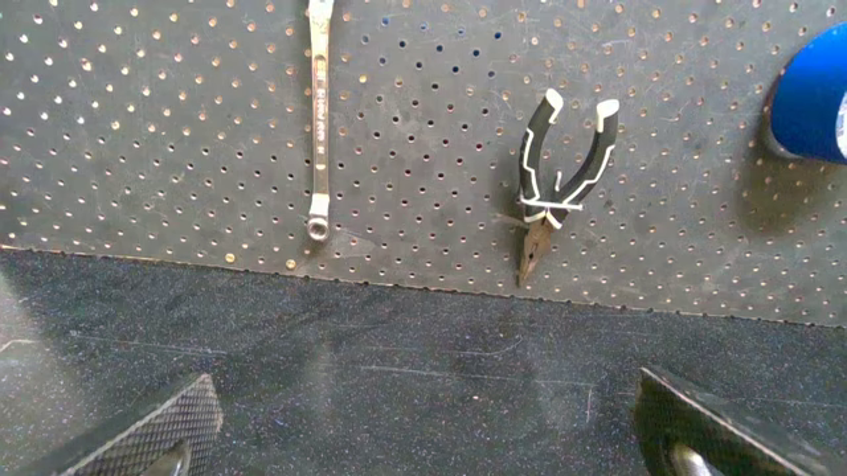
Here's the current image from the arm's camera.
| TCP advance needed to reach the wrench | 24.1cm. |
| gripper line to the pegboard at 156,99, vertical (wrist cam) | Up: 2.6cm. |
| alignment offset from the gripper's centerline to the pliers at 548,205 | Right: 8.2cm / down: 4.3cm. |
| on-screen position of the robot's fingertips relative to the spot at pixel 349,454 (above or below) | Above. |
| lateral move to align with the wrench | Left: 9.3cm. |
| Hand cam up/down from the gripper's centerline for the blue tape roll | Up. |
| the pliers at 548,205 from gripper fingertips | 24.2cm. |
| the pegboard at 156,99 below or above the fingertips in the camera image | Above. |
